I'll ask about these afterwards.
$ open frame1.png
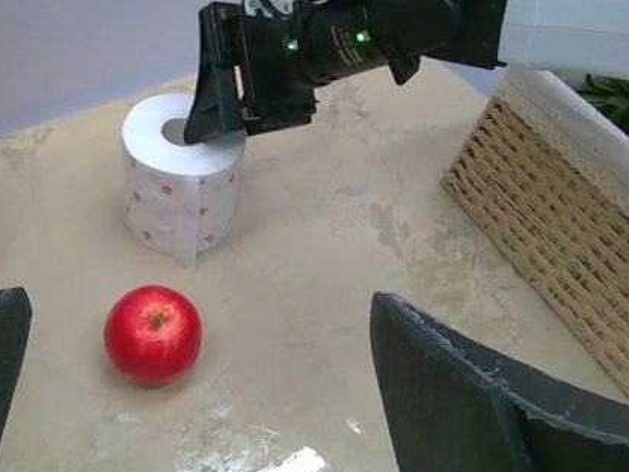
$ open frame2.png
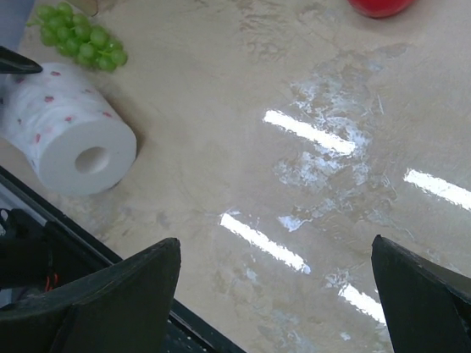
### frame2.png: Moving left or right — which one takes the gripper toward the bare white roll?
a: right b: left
b

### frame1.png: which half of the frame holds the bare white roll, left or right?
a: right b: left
b

